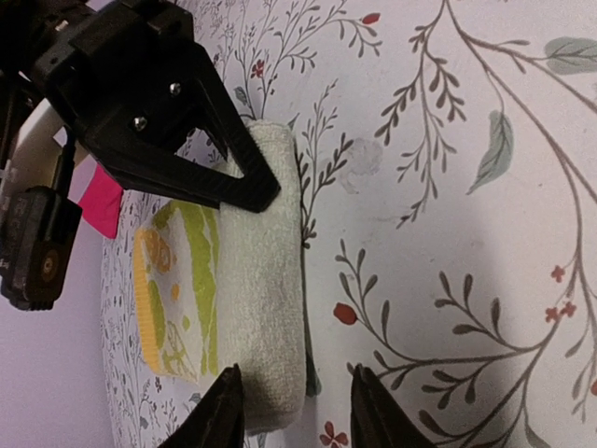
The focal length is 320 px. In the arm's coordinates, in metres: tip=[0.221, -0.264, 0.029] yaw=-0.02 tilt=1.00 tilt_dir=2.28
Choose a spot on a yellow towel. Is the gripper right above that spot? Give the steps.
Yellow towel: at (177, 243)
Where the gripper would land: (347, 367)
Offset right in the image ~ -0.125 m
Offset up in the image ~ 0.061 m
Image right, in the arm's axes = (cos(yaw), sin(yaw)) = (cos(-0.02), sin(-0.02)) = (1.000, -0.020)
Image up, in the arm's axes = (-sin(yaw), cos(yaw)) = (0.020, 1.000)
Move = offset right * image right + offset up * image up = -0.125 * (1.000, -0.020) + 0.061 * (0.020, 1.000) = (-0.124, 0.064) m
New position = tip + move = (0.221, -0.264) + (-0.124, 0.064) = (0.097, -0.200) m
Length of the move = sqrt((-0.124)**2 + 0.064**2) = 0.140 m
Lined up (within 0.02 m)? 0.140 >= 0.02, so no
